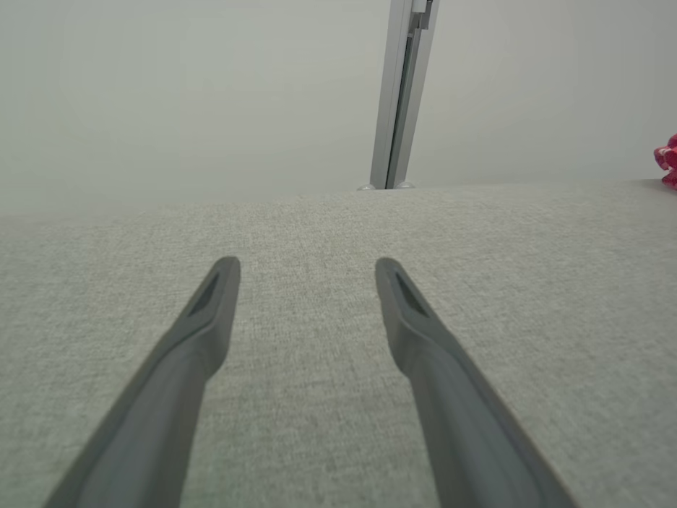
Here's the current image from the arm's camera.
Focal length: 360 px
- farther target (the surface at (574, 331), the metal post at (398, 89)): the metal post at (398, 89)
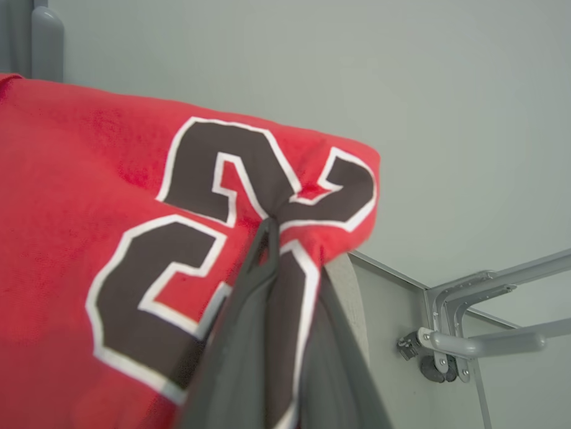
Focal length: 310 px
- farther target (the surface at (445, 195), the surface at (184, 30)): the surface at (445, 195)
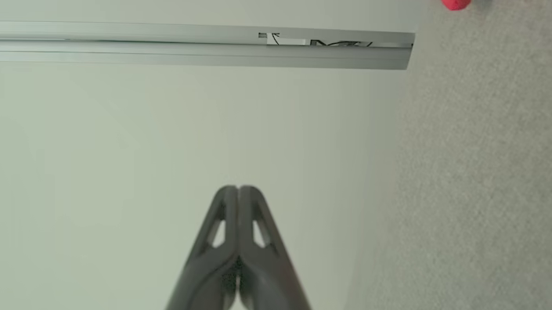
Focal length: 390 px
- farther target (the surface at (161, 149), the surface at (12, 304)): the surface at (12, 304)
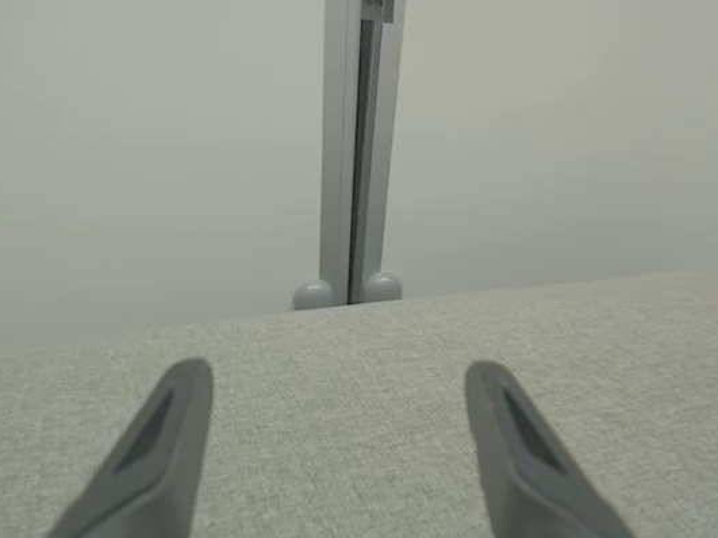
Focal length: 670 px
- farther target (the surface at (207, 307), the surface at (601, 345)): the surface at (207, 307)
